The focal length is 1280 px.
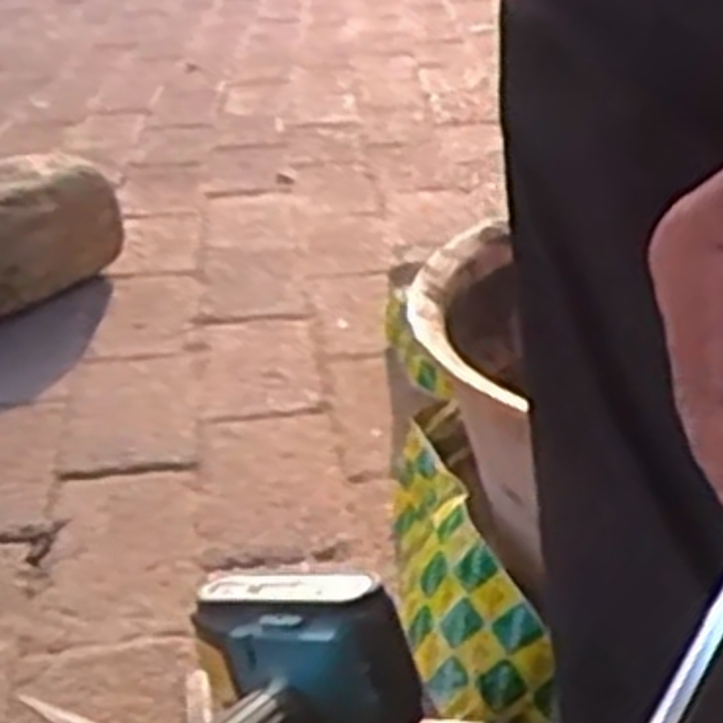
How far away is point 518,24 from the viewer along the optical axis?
1.650 feet

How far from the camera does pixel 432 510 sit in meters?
0.757

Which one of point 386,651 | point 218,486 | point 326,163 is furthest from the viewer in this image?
point 326,163

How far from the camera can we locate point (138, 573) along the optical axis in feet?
2.523

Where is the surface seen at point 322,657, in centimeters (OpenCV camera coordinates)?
(-1.7, 12.7, 54.6)

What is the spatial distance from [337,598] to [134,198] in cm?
94.8

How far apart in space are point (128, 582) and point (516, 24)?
1.377 ft

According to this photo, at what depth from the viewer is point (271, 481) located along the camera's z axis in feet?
2.854

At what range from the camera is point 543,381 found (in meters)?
0.501

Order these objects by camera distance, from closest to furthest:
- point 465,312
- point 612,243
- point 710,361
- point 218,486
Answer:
point 710,361, point 612,243, point 465,312, point 218,486

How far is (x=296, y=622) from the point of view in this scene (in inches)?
22.16

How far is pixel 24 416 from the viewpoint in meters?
0.957

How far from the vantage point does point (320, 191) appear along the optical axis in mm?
1465

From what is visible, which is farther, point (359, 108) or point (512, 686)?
point (359, 108)

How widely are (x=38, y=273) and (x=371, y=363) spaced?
1.074 ft

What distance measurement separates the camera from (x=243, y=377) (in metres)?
1.019

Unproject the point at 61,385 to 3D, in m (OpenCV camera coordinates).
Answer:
(-0.234, 0.018, 0.993)

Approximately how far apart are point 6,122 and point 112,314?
727mm

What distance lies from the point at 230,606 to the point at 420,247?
0.730m

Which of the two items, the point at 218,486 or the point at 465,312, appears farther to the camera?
the point at 218,486

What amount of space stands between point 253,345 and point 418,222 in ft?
1.101

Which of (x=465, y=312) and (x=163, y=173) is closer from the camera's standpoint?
(x=465, y=312)

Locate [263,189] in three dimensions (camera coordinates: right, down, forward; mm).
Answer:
(-113, -198, 1482)
